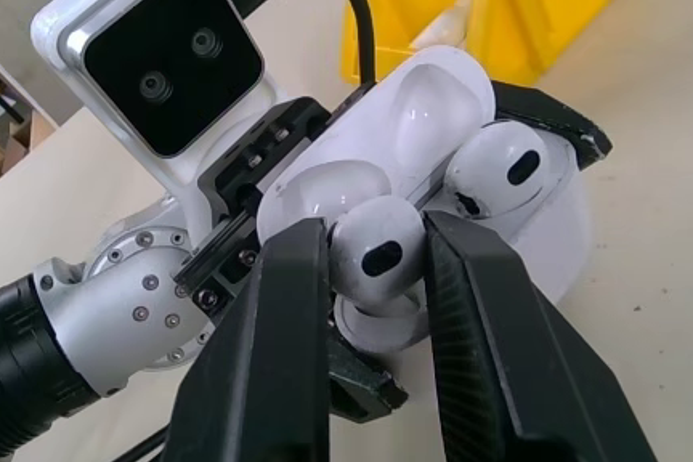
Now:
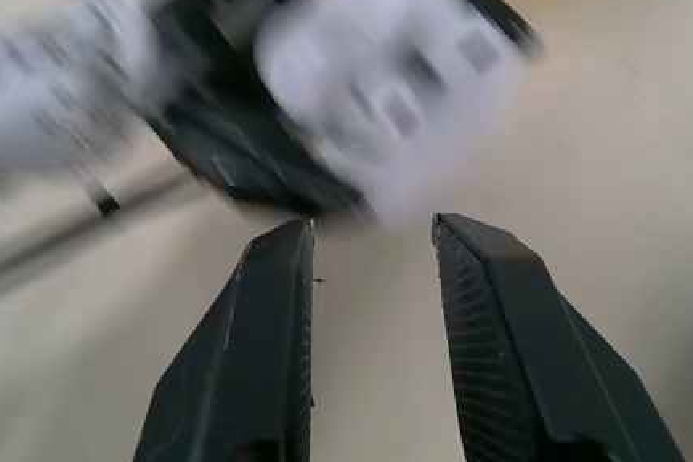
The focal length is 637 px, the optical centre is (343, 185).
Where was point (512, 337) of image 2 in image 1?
on the gripper
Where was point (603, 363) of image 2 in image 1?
on the gripper
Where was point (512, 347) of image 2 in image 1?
on the gripper
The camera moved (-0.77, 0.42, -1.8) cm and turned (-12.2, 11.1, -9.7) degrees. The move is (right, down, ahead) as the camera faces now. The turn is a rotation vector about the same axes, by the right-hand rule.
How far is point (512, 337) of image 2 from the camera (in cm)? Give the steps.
Same point in image 1: it moves with the camera, so can't triangulate
Depth ≈ 6.6 cm
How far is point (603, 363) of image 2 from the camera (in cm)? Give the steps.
Same point in image 1: it moves with the camera, so can't triangulate
Depth ≈ 6.4 cm
